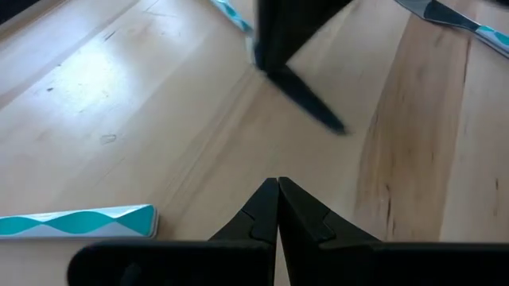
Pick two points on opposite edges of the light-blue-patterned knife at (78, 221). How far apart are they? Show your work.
Actual span ≈ 1.2 cm
Endpoints: (78, 211), (79, 238)
Span in pixels = √((79 − 78)² + (238 − 211)²) = 27 px
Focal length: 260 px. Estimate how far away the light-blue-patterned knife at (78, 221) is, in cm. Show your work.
Distance from the camera = focal length × actual span / span in pixels = 260 × 1.2 / 27 = 11.6 cm
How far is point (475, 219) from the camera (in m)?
0.12
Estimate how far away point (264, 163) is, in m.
0.14
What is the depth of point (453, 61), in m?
0.17
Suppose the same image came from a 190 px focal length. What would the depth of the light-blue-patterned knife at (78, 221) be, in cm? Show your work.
Distance from the camera = focal length × actual span / span in pixels = 190 × 1.2 / 27 = 8.4 cm
